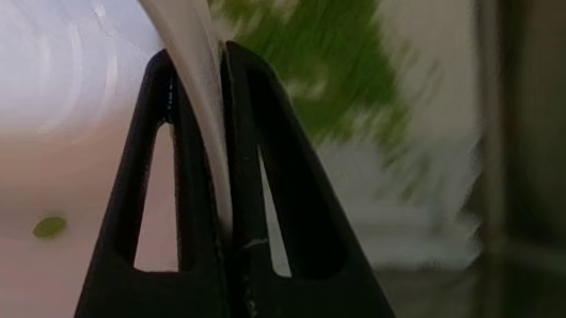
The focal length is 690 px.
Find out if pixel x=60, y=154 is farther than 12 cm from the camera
Yep
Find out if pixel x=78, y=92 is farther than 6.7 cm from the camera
Yep
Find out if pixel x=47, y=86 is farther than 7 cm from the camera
Yep
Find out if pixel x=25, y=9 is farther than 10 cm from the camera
Yep
